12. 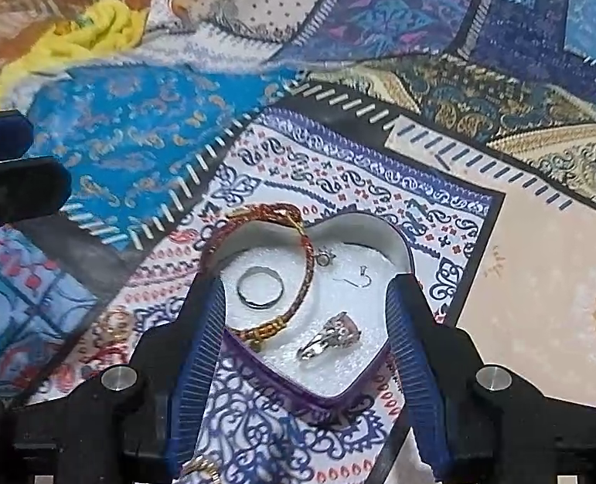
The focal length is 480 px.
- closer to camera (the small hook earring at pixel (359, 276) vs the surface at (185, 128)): The small hook earring at pixel (359, 276)
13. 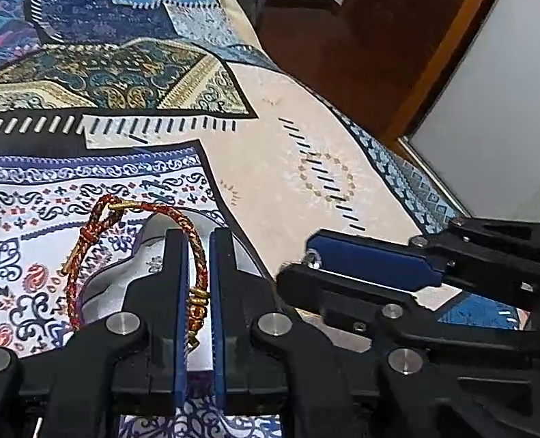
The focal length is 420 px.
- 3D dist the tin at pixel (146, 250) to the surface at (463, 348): 151 mm
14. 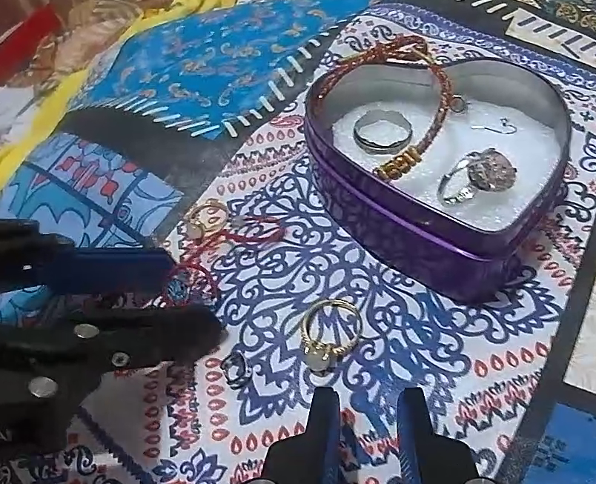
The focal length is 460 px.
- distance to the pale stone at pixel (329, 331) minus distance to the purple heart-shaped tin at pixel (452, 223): 24 mm
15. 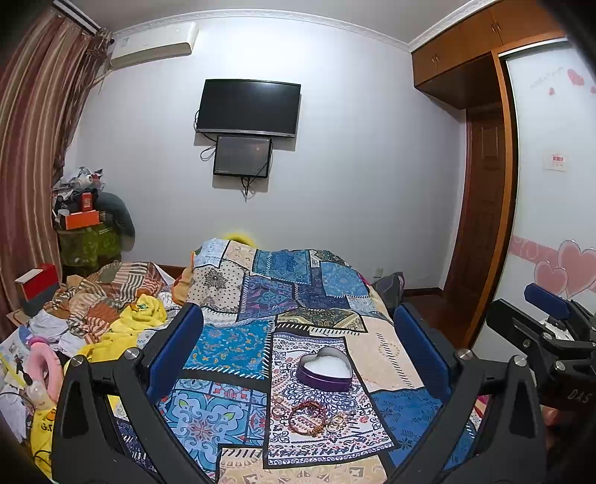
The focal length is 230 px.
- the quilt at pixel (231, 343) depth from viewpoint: 439 mm
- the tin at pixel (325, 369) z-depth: 363 mm
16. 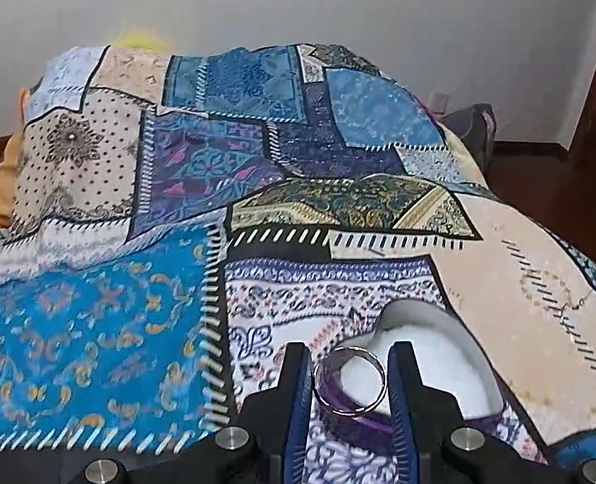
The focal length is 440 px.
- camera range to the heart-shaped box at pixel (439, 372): 231 mm
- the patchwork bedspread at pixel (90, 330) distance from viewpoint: 271 mm
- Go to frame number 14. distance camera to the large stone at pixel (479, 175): 140 mm
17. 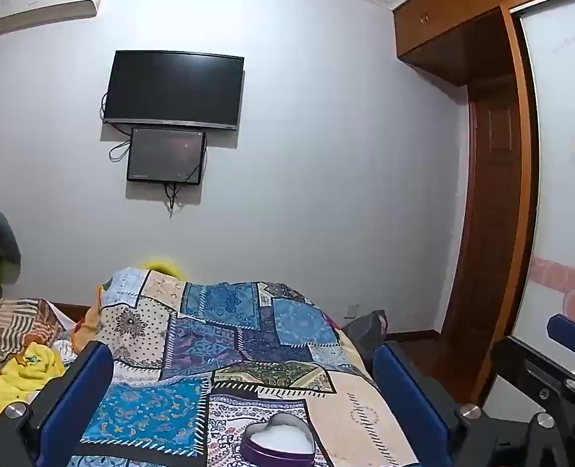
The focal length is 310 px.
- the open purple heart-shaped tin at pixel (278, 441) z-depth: 352 mm
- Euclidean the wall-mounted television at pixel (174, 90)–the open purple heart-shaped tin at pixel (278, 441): 1631 mm
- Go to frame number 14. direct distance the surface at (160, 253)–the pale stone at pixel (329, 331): 82 mm
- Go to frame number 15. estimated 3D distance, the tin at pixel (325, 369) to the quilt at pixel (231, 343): 206 mm
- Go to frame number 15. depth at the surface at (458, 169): 1863 mm
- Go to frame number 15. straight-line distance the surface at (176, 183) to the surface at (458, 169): 2624 mm
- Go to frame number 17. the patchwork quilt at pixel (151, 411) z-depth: 394 mm
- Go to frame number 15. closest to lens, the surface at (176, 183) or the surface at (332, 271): The surface at (332, 271)
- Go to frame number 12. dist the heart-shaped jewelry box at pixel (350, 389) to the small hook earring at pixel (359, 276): 61 mm
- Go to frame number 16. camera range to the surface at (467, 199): 448 mm
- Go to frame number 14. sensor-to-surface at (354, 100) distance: 174 mm
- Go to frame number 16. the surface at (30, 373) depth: 237 mm
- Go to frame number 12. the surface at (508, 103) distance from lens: 323 mm
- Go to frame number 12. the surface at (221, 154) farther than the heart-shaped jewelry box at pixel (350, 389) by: 117 mm
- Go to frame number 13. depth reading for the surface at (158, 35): 544 mm
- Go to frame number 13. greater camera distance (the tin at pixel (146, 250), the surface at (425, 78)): The surface at (425, 78)
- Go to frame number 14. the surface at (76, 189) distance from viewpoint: 224 mm
